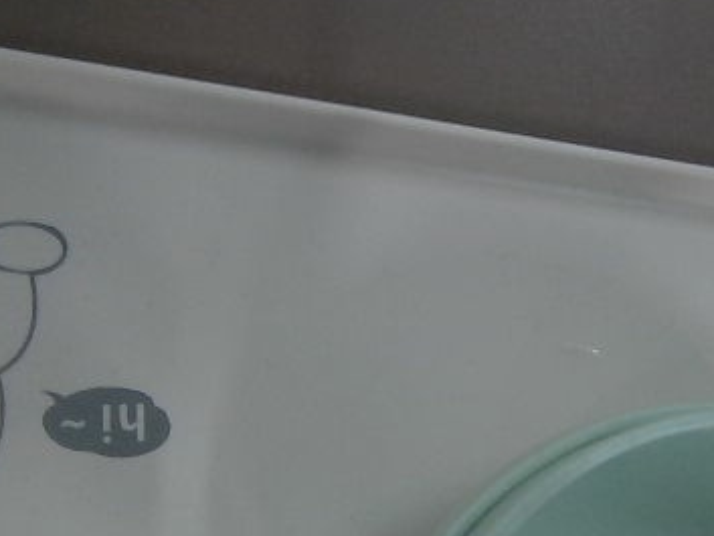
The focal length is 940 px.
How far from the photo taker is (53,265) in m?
0.223

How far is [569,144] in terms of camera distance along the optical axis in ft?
0.771

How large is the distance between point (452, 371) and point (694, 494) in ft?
0.209

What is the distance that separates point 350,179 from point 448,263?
0.105 feet

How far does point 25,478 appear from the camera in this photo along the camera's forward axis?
219mm

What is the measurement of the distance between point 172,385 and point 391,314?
0.181ft

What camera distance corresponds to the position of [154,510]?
0.727 ft

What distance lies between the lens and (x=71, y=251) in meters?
0.223

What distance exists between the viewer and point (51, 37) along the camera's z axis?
8.95 inches

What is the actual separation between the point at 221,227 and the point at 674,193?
115 millimetres

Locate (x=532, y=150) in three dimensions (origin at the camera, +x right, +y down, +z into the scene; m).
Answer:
(0.044, -0.029, 0.234)

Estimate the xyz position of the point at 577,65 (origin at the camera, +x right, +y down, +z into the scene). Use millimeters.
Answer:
(57, -52, 244)

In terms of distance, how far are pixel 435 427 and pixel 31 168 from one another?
0.114 meters

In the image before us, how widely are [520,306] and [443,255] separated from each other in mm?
23

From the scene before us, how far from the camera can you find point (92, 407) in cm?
22.2

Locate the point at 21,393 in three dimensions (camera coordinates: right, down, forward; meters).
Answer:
(-0.077, 0.029, 0.220)

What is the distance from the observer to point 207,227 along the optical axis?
0.228 metres

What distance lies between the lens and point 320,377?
0.750 feet
